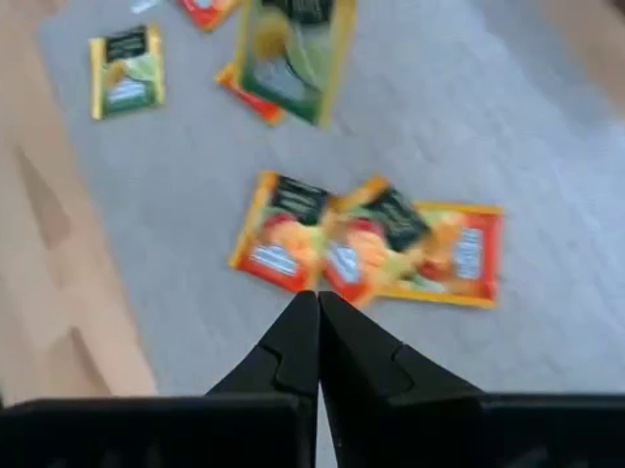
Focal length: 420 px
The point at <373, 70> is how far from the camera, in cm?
31 cm
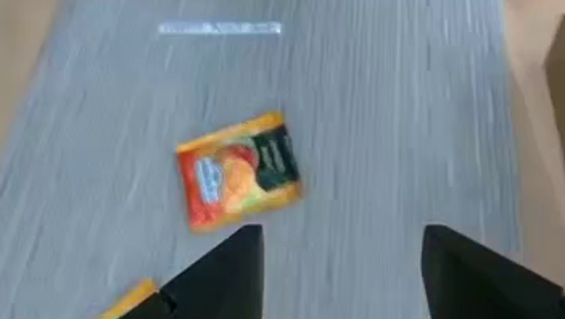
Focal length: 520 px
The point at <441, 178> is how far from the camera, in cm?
32 cm
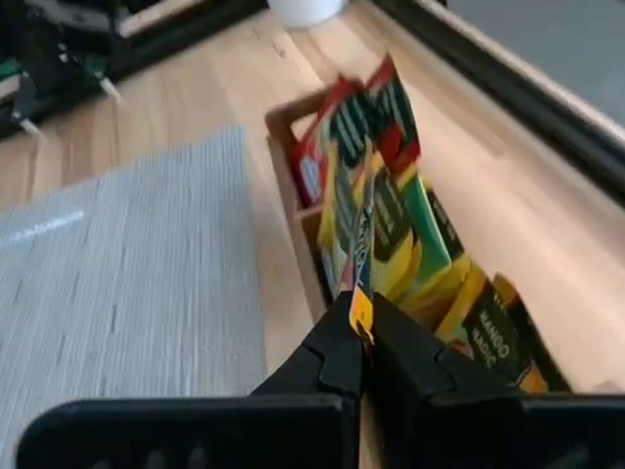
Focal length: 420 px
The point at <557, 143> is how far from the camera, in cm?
27 cm
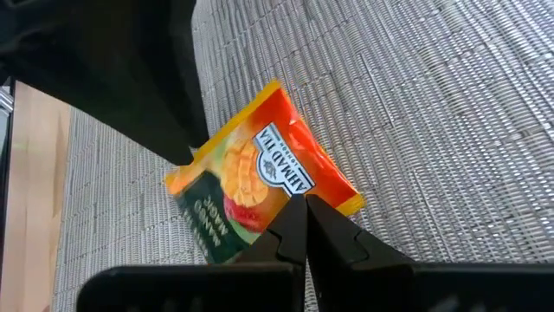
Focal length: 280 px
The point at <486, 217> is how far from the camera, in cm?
8 cm
